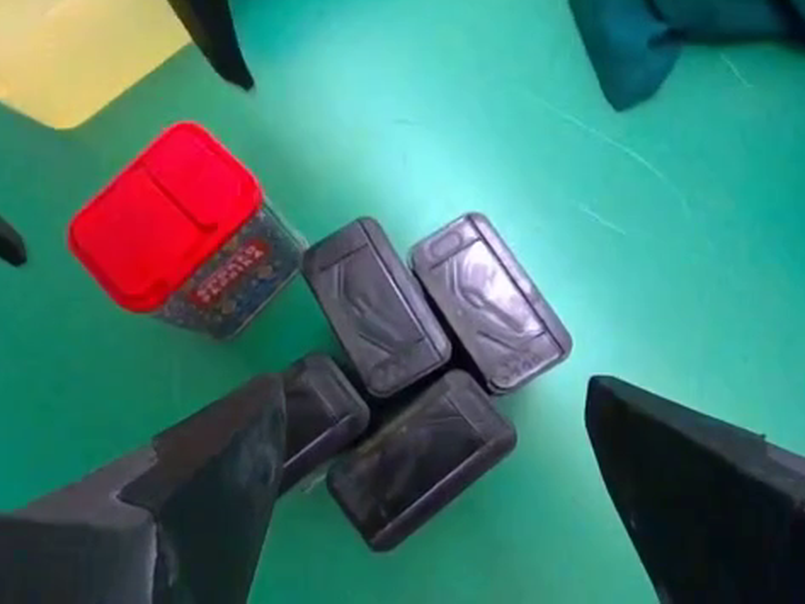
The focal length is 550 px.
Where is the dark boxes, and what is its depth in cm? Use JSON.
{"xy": [416, 366], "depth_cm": 17.7}
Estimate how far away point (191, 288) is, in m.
0.209
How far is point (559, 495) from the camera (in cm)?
24.1
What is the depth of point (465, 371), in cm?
17.6
